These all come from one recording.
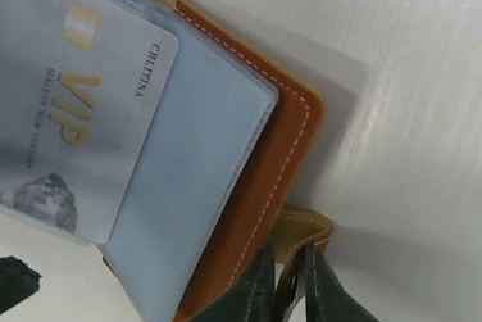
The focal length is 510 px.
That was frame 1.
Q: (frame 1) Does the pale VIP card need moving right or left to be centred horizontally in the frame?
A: right
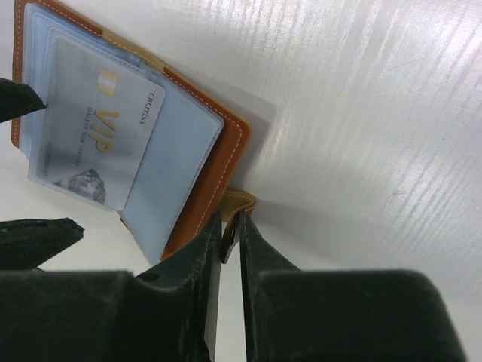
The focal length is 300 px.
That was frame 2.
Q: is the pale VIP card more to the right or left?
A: left
